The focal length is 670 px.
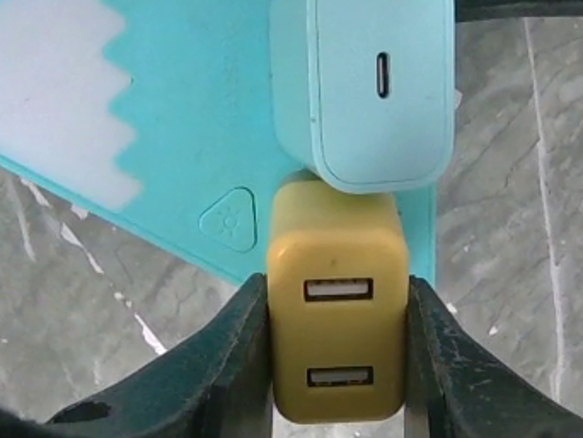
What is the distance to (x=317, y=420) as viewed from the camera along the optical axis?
13.1cm

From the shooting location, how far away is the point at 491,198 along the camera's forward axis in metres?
0.207

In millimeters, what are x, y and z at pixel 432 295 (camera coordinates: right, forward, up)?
(27, 126, -15)

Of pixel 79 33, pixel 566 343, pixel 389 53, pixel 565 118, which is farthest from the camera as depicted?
pixel 566 343

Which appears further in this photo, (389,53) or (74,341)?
(74,341)

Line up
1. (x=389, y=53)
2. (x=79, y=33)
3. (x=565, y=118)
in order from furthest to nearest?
(x=565, y=118) > (x=79, y=33) > (x=389, y=53)

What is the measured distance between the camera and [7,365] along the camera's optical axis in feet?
0.702

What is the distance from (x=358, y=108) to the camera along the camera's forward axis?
11.7 centimetres

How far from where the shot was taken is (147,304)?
0.211 metres

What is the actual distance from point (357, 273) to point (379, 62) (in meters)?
0.038

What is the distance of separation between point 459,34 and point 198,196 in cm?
9.4

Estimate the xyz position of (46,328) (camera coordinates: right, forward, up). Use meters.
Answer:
(-0.073, 0.211, -0.033)

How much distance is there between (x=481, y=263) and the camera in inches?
8.38

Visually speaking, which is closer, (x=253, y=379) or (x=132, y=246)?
(x=253, y=379)

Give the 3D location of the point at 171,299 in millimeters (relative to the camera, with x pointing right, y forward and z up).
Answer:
(-36, 211, -25)

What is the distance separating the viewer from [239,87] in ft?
0.488

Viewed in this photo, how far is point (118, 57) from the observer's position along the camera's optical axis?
14.7 cm

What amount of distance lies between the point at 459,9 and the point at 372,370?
8.3cm

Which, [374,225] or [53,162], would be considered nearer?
[374,225]

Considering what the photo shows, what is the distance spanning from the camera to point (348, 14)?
115mm

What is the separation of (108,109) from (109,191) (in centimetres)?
1.8

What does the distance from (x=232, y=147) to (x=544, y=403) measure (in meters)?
0.094

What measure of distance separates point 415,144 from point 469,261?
103 millimetres
